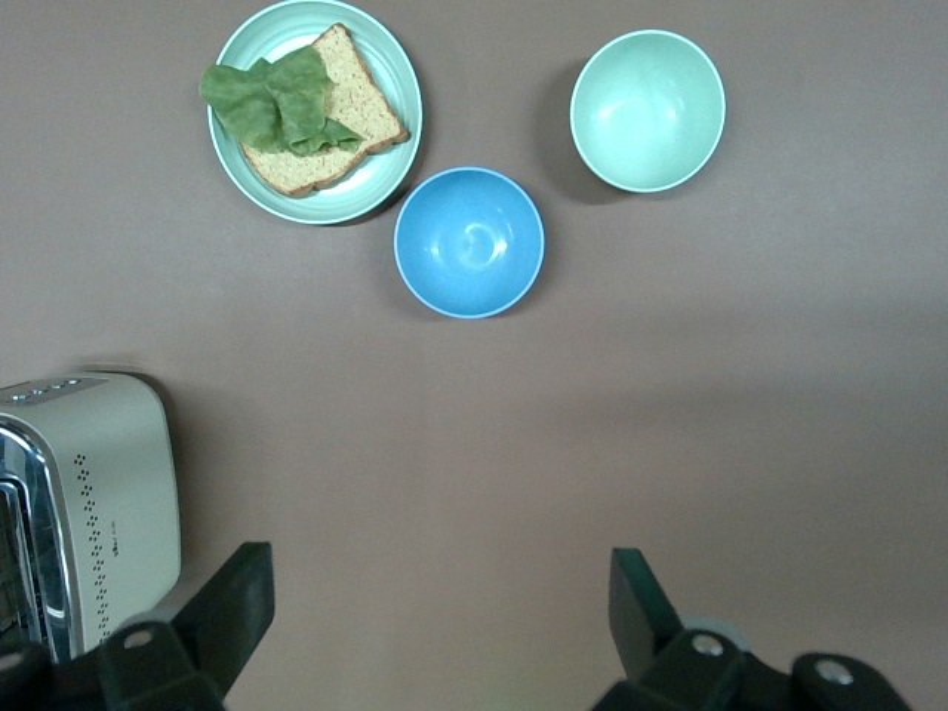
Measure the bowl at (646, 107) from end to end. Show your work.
Physical size: about 13.4 cm
Endpoints: (648, 30), (648, 191)
Apparent size = 191 - 30 = 161 px
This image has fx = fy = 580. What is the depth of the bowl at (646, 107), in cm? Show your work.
Distance = focal length * physical size / apparent size = 580 * 13.4 / 161 = 48.3 cm
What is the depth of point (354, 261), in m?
0.574
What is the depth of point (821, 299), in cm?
57.3
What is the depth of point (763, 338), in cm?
58.1
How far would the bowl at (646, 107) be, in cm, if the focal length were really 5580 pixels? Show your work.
Distance = focal length * physical size / apparent size = 5580 * 13.4 / 161 = 464.4 cm
